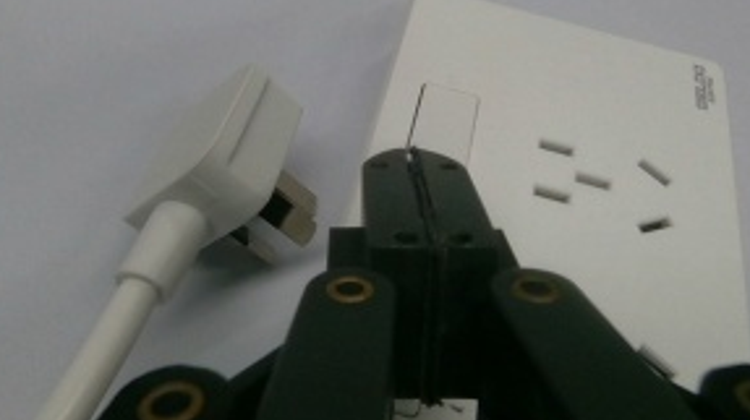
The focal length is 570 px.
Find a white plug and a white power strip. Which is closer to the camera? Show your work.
White plug: at (218, 183), depth: about 10.7 cm
White power strip: at (578, 116), depth: about 13.6 cm
Comparison: 10.7 < 13.6
Closer: white plug
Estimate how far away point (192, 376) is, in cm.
6.1
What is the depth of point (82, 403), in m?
0.09
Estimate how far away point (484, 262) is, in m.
0.08
